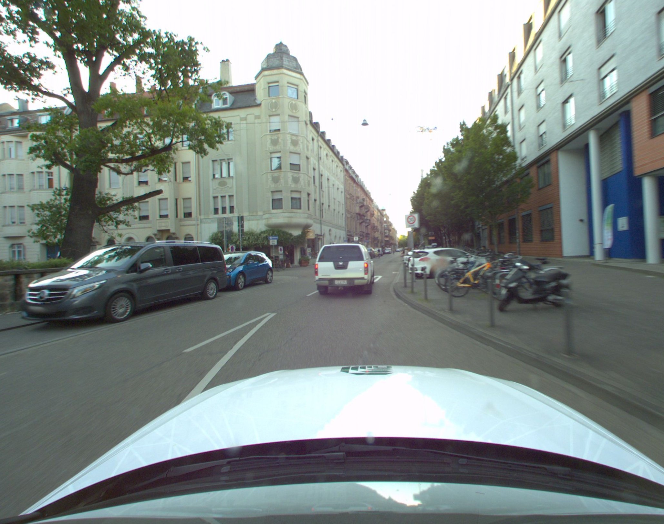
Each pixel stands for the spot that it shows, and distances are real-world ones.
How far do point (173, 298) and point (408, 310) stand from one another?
256 inches

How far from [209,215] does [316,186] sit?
11929mm

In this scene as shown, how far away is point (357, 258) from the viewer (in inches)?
386

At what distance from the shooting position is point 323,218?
39552 millimetres

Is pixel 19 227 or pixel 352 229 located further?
pixel 352 229

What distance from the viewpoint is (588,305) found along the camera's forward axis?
5968mm

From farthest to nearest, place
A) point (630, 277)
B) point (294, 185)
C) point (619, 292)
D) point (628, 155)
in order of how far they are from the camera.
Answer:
point (294, 185), point (628, 155), point (630, 277), point (619, 292)

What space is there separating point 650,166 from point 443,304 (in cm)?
1135

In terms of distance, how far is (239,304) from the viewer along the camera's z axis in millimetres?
9613

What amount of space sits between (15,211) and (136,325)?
43297 mm

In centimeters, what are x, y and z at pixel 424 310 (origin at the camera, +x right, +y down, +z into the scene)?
(220, 113, 726)

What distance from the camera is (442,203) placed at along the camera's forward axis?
91.5 feet

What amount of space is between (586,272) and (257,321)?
40.2ft

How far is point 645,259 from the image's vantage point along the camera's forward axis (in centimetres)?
1267

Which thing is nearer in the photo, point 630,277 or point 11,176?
point 630,277

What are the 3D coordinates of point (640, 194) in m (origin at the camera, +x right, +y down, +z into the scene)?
(13.80, -2.99, 12.62)

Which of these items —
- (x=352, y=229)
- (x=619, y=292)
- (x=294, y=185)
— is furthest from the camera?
(x=352, y=229)

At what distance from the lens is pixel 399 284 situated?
41.5 feet

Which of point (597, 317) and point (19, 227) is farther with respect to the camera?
point (19, 227)

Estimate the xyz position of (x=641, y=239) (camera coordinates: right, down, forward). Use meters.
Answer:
(13.85, -0.97, 12.71)

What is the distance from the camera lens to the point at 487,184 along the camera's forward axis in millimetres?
19481

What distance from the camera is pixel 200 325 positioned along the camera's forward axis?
23.1 ft

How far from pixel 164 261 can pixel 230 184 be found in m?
24.4
